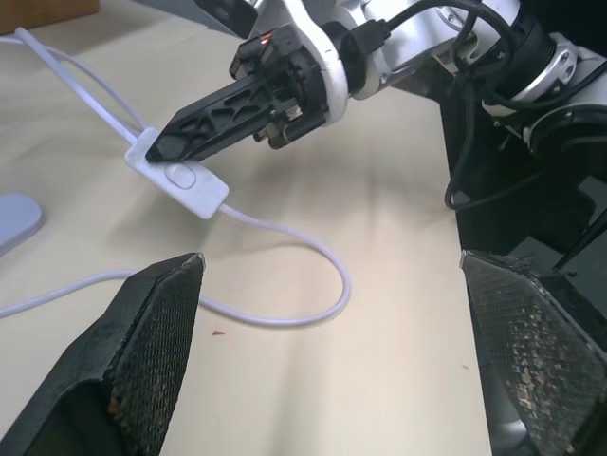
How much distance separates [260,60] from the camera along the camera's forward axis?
0.716 feet

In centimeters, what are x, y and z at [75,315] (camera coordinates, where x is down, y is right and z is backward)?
(4.6, -12.1, -19.7)

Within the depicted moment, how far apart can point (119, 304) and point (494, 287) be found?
0.261 ft

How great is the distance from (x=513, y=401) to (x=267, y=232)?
212mm

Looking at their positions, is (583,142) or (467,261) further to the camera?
(583,142)

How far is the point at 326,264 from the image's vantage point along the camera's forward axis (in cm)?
26.7

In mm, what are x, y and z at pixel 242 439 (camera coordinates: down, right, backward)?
(99, -29, -174)

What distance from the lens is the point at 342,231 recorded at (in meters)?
0.297

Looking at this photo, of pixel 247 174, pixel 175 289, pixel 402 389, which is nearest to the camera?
pixel 175 289

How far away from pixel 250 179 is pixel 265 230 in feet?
0.199

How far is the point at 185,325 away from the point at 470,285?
7.3 centimetres

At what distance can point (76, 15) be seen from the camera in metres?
0.479

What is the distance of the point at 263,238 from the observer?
269mm

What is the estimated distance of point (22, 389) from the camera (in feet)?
0.554

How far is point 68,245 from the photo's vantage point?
22.7 cm

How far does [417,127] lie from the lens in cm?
48.2

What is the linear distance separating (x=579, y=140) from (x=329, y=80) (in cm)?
19.2

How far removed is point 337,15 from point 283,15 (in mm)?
41

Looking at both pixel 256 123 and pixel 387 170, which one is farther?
pixel 387 170

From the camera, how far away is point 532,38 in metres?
0.249

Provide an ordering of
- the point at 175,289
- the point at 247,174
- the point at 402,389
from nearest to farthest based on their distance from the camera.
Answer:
1. the point at 175,289
2. the point at 402,389
3. the point at 247,174

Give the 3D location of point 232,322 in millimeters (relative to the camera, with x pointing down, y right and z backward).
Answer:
(54, -41, -216)

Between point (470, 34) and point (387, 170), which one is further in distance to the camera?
point (387, 170)
